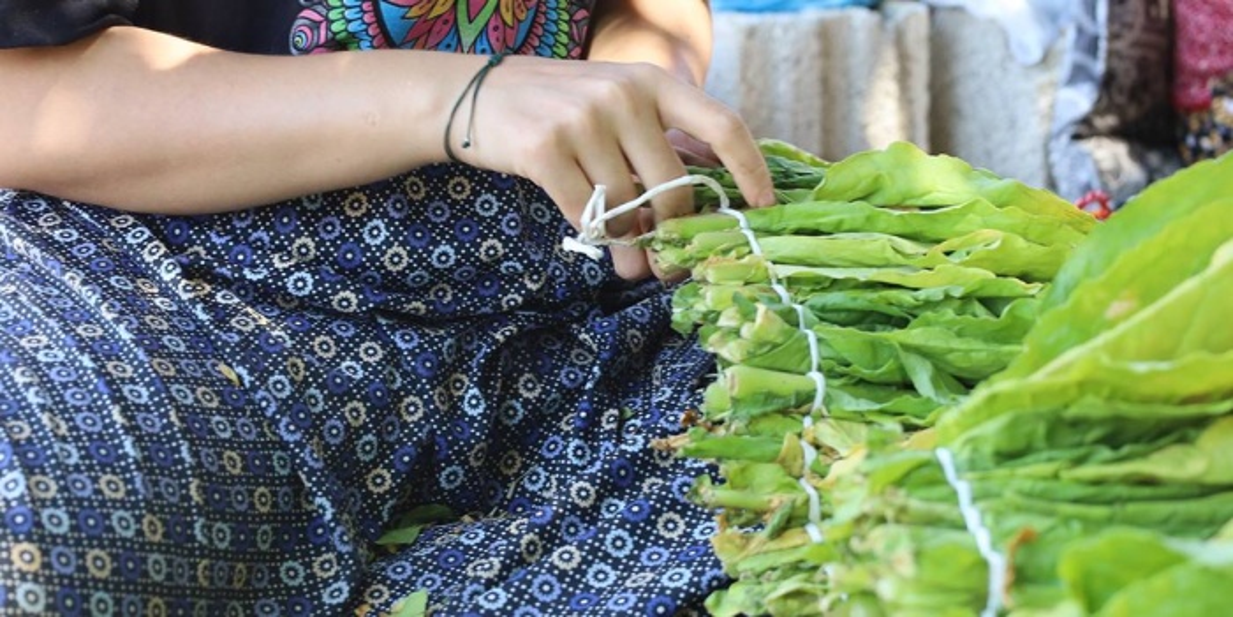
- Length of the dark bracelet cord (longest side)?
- Maybe 6.2 centimeters.
